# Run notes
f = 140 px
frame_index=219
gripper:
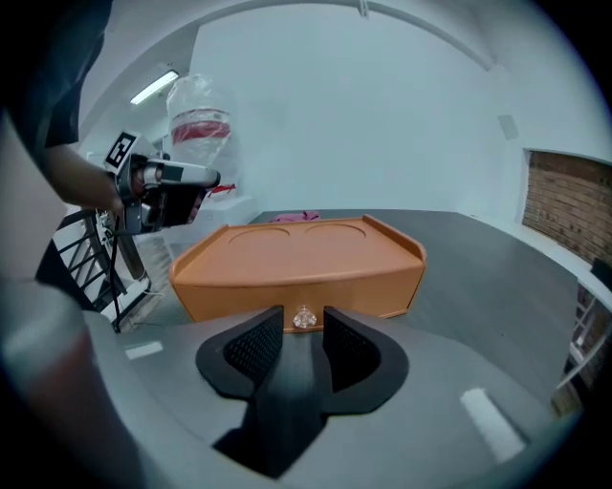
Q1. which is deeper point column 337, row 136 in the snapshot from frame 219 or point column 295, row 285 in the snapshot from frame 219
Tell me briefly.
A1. Point column 337, row 136 in the snapshot from frame 219 is further.

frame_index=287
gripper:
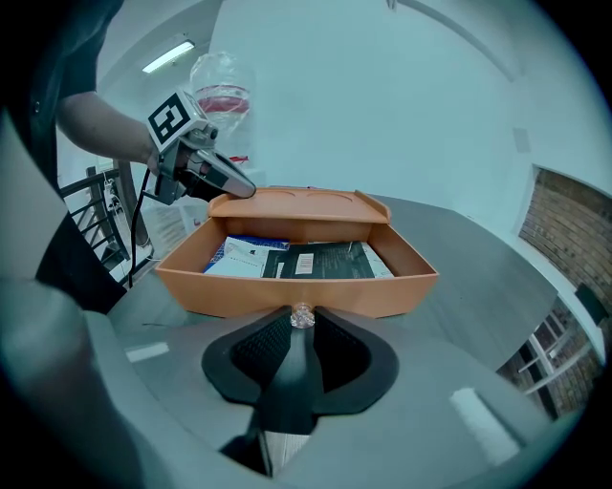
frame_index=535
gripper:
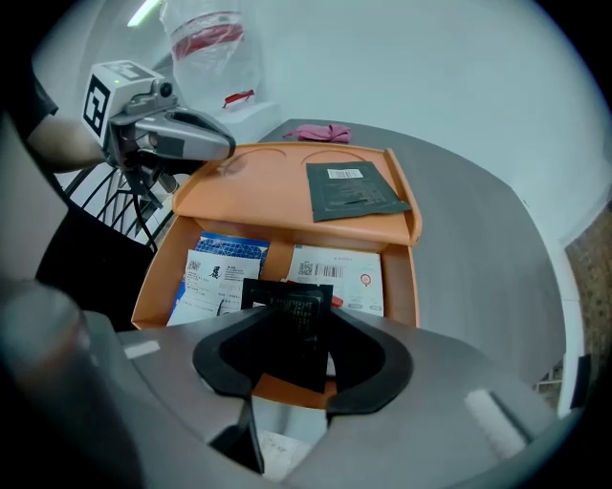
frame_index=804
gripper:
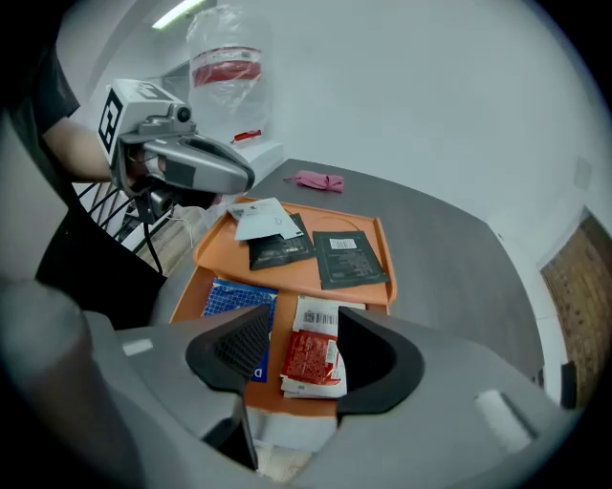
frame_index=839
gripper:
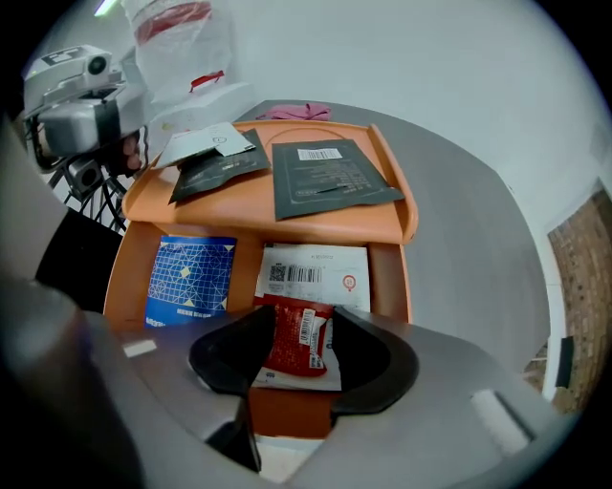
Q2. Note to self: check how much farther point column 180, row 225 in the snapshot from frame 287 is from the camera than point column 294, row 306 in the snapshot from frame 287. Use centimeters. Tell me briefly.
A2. 42.5 cm, approximately.

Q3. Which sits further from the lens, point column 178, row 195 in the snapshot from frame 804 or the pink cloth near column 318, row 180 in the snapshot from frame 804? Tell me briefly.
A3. The pink cloth near column 318, row 180 in the snapshot from frame 804, by depth.

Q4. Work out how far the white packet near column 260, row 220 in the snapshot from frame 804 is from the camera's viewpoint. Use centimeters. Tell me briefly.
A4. That's 17.2 cm.

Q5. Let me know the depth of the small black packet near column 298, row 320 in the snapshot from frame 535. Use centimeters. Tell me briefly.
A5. Depth: 9.8 cm.

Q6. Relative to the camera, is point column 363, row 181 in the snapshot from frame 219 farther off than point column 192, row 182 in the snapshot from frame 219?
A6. Yep.

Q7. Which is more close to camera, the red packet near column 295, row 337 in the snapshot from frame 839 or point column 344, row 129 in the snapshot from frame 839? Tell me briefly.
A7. Pretty sure it's the red packet near column 295, row 337 in the snapshot from frame 839.

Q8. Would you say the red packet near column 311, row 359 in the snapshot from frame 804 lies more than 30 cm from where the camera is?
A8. Nope.

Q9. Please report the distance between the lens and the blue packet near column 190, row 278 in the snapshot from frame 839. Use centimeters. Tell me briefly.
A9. Its depth is about 11.4 cm.

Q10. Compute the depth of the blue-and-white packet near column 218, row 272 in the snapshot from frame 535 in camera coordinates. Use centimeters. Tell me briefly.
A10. Close to 14.0 cm.

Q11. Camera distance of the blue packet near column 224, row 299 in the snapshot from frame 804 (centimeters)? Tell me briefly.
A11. I'd say 17.3 cm.

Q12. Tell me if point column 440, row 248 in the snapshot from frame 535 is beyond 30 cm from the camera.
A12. Nope.

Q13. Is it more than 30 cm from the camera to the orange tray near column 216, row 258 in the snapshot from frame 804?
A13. Nope.

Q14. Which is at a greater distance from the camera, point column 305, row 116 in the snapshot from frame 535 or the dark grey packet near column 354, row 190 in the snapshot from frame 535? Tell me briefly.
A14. Point column 305, row 116 in the snapshot from frame 535, by depth.

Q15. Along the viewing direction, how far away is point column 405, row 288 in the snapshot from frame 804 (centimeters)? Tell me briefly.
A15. Around 22.6 cm.

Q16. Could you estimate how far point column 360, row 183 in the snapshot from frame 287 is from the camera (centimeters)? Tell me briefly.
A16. 70.4 cm or so.

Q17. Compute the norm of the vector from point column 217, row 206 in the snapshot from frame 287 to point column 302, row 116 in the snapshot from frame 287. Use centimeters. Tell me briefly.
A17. I get 66.3 cm.

